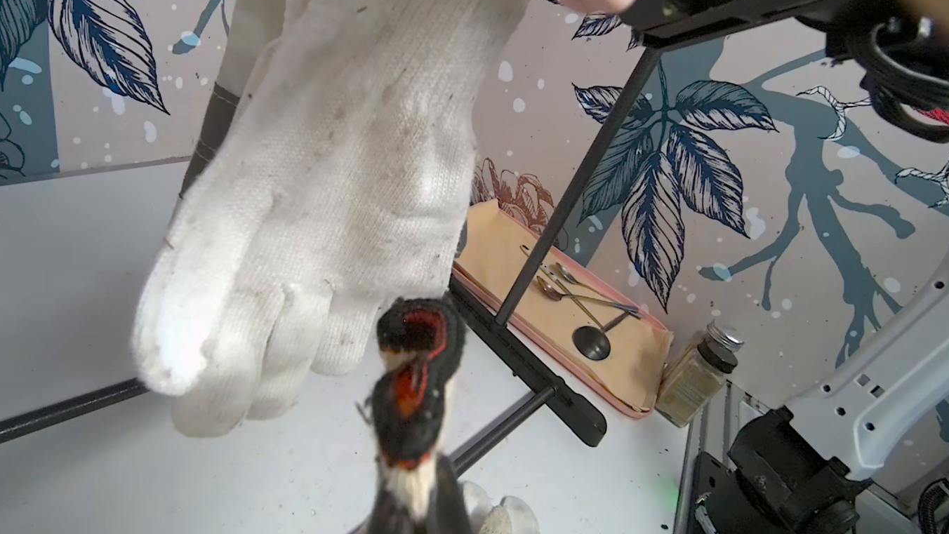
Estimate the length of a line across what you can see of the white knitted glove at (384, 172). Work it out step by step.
Physical size ≈ 9.4 cm
Opposite edges: (232, 120), (468, 202)
Size in the image = sqrt((468 - 232)^2 + (202 - 120)^2) = 250 px
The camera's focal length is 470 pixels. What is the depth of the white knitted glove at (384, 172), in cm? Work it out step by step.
Depth = focal length * physical size / size in the image = 470 * 9.4 / 250 = 17.7 cm
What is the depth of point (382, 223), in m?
0.185
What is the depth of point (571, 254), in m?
0.851
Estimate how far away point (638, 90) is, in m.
0.452
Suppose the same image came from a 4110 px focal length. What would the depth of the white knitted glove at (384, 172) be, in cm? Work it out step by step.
Depth = focal length * physical size / size in the image = 4110 * 9.4 / 250 = 154.5 cm
